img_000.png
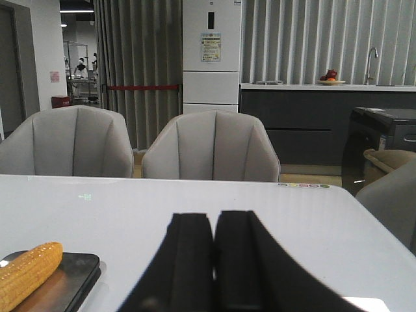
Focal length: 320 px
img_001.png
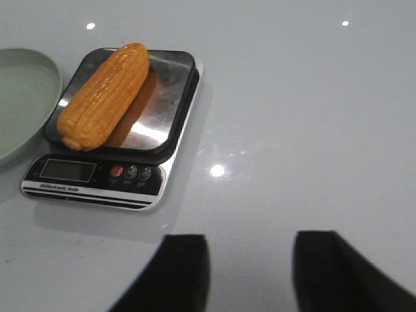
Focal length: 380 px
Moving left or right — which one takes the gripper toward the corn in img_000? Left
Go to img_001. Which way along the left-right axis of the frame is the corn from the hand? Left
